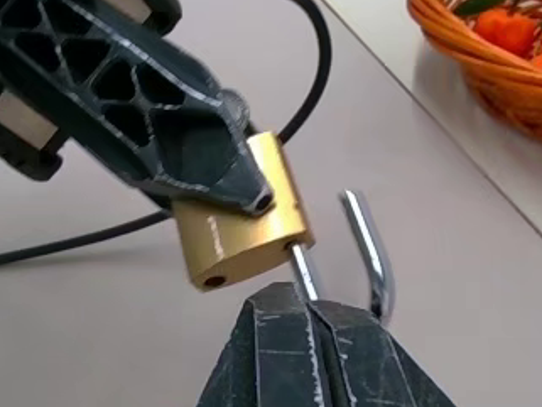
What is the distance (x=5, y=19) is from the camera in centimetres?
13.5

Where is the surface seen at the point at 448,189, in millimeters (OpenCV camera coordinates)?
(102, -7, 391)

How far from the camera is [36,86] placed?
131 mm

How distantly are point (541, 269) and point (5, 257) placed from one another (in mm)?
270

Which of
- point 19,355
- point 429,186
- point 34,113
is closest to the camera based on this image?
point 34,113

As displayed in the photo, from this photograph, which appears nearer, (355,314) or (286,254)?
(355,314)

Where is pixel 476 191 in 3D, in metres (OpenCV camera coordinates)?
(0.118, -0.006, 0.391)

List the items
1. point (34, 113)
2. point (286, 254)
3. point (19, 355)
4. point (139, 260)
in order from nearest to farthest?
point (286, 254)
point (34, 113)
point (19, 355)
point (139, 260)

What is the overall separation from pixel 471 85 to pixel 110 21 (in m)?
0.37

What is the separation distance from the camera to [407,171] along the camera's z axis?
1.320 feet

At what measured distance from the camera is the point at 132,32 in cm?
13.0

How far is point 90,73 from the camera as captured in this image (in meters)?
0.13

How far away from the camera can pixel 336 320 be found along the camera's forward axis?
8.0 centimetres

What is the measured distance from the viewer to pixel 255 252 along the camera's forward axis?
0.12 m

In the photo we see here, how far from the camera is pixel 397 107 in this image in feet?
1.49

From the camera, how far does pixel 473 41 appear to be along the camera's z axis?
1.296 ft

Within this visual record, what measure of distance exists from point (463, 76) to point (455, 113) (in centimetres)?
4.4

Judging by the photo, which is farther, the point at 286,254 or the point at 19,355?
the point at 19,355

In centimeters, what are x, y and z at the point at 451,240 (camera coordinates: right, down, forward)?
(9.6, 2.0, 35.8)

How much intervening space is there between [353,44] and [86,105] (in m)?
0.41

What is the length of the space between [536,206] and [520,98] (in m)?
0.06

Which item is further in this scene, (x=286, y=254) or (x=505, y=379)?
(x=505, y=379)
